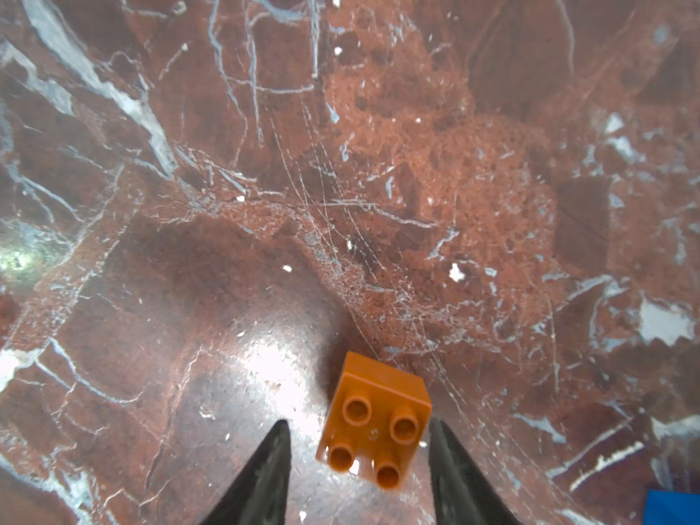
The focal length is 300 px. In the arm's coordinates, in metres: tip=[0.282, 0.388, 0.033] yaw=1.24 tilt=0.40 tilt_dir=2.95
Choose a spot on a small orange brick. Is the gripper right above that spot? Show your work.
Small orange brick: pixel (381, 390)
Spot straight below the gripper: (360, 429)
Gap right in the picture ≈ 0.007 m
Gap up in the picture ≈ 0.012 m
Picture right, in the arm's axes = (cos(yaw), sin(yaw)) = (cos(1.24), sin(1.24)) = (0.325, 0.946)
Picture up, in the arm's axes = (-sin(yaw), cos(yaw)) = (-0.946, 0.325)
Move = gap right × picture right + gap up × picture up = 0.007 × (0.325, 0.946) + 0.012 × (-0.946, 0.325) = (-0.009, 0.011) m
Target = tip + move = (0.282, 0.388) + (-0.009, 0.011) = (0.273, 0.399) m
Length of the move = √((-0.009)² + 0.011²) = 0.014 m
Lined up (within 0.02 m)? 0.014 < 0.02, so yes
